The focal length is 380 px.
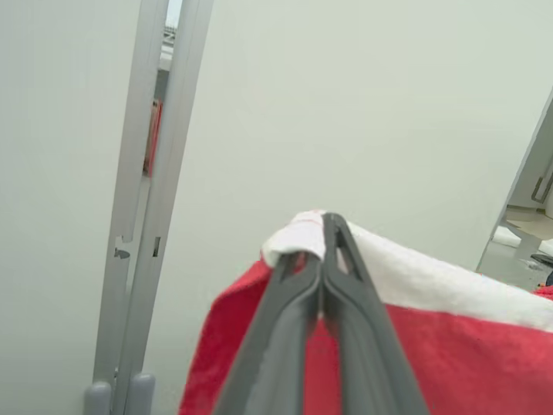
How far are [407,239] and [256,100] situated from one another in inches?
20.35

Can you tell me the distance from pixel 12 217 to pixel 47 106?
0.148m

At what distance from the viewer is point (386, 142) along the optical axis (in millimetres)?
742

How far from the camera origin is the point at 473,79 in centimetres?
79.0

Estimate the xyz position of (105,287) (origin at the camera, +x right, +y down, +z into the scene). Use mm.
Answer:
(-255, 120, 588)

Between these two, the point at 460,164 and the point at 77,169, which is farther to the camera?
the point at 460,164

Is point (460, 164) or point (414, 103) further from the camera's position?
point (460, 164)

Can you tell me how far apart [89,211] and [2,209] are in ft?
0.319

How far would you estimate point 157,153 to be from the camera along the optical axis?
0.555 metres

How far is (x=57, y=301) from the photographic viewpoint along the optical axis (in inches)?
22.06

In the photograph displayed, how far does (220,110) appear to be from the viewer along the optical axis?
56.7cm

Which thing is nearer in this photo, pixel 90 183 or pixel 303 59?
pixel 90 183

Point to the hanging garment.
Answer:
(480, 380)

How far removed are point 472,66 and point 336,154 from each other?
378mm

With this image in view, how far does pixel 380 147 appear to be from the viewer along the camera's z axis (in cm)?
74.1

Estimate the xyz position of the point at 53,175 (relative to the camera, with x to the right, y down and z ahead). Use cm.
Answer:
(-28.1, -4.1, 49.9)

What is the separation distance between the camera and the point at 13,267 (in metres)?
0.517

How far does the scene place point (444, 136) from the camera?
2.681 ft
